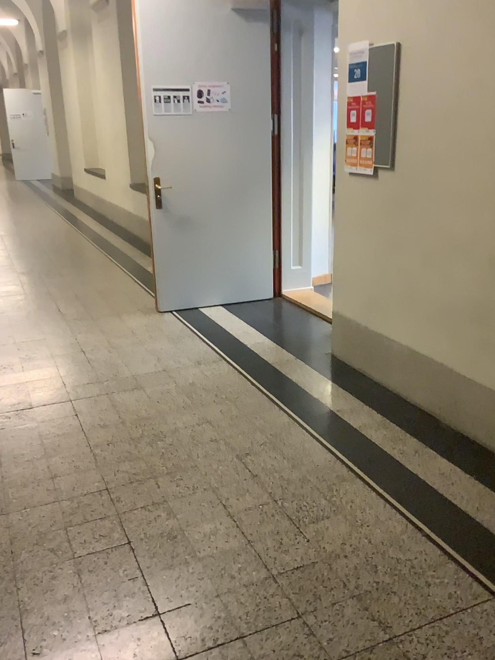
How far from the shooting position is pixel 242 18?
481 cm

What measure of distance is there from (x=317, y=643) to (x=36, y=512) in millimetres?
1274

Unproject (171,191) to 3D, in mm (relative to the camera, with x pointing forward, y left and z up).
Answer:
(4930, 592, 1071)

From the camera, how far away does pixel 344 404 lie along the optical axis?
11.4 ft

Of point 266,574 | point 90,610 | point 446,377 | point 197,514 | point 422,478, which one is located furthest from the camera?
point 446,377

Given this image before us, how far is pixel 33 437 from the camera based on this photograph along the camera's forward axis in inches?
125

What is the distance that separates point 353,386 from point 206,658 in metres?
2.11

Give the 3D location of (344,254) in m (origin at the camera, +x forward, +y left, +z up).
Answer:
(3.91, -0.60, 0.47)

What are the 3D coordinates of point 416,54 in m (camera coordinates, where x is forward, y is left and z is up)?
(3.02, -0.81, 1.32)

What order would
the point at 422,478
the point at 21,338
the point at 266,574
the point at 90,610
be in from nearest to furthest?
the point at 90,610 < the point at 266,574 < the point at 422,478 < the point at 21,338

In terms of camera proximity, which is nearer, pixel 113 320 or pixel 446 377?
pixel 446 377

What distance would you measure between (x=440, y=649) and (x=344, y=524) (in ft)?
2.12

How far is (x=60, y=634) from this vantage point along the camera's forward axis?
6.36 ft

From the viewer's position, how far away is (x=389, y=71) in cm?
325

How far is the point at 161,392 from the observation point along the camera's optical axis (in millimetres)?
3662

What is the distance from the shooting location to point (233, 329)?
4702 mm

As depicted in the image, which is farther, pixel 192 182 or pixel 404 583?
pixel 192 182

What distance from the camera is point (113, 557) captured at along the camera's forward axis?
2.28 metres

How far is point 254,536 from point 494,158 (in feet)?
5.99

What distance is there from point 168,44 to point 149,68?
0.70ft

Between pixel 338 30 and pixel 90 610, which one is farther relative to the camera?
pixel 338 30

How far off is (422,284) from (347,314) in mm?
827

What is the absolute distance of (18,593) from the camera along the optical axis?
2.12m
